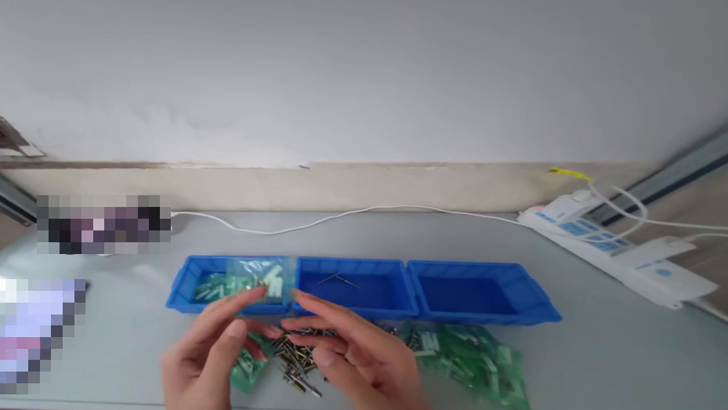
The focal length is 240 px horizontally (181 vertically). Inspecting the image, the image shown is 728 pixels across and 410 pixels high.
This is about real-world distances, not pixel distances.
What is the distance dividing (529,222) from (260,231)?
1.612 feet

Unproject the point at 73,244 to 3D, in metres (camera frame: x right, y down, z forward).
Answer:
(-0.426, 0.071, 0.258)

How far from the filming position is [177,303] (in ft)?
0.766

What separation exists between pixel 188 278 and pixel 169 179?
9.75 inches

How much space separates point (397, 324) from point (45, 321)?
0.482 m

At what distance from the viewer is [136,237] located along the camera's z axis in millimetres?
315

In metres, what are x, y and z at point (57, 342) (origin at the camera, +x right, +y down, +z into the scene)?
(-0.421, 0.250, 0.209)

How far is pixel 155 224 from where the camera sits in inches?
13.35

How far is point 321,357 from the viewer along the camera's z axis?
16.0 centimetres

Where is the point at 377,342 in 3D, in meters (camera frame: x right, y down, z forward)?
(0.011, 0.140, 0.181)

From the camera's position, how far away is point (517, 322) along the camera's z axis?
1.101 feet

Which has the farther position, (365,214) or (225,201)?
(365,214)

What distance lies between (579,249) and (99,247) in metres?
0.759

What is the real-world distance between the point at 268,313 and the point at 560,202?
1.761ft

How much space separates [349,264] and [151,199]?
36.0 cm

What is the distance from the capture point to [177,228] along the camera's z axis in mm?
359

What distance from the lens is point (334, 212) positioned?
52.0cm

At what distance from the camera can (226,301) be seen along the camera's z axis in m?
0.177

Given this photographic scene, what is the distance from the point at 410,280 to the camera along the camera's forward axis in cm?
32.4
